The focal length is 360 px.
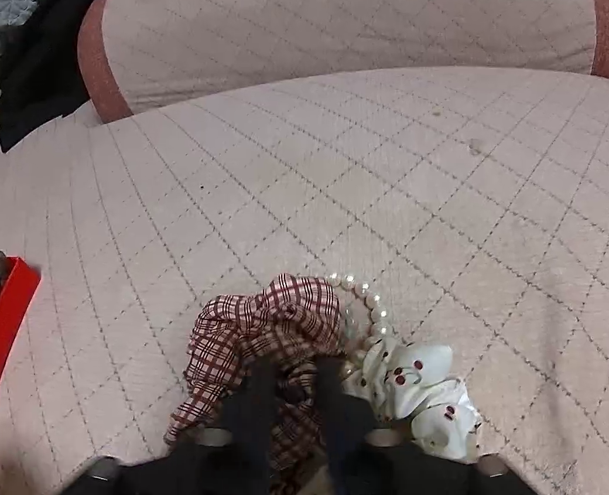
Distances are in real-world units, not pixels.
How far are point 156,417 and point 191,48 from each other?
0.410 meters

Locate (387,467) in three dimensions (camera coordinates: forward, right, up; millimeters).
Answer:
(66, 18, -47)

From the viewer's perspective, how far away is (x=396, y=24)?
33.3 centimetres

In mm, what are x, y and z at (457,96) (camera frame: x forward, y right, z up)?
(285, 137, 137)

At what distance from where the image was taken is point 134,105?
0.449 m

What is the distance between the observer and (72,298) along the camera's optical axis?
0.230m

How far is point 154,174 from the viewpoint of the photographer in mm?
301

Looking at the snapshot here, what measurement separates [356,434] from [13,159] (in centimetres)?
67.1

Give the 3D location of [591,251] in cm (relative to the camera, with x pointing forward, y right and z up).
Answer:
(16.2, 16.9, 0.2)

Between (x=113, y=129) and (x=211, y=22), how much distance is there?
0.628 feet

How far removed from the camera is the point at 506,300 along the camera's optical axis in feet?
0.527

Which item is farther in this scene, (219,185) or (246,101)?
(246,101)

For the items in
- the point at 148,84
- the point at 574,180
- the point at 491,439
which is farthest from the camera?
the point at 148,84

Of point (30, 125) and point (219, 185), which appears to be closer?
point (219, 185)

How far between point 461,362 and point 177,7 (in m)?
0.465

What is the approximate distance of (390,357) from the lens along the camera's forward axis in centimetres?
13.1

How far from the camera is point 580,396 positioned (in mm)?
120

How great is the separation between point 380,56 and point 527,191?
0.250 meters

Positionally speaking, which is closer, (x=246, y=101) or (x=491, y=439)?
(x=491, y=439)

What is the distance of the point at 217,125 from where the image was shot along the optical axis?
33.3 cm

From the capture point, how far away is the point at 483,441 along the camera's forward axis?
0.123 meters

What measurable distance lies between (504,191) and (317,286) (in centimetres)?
14.1

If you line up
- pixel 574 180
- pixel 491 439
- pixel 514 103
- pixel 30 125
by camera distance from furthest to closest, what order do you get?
pixel 30 125, pixel 514 103, pixel 574 180, pixel 491 439
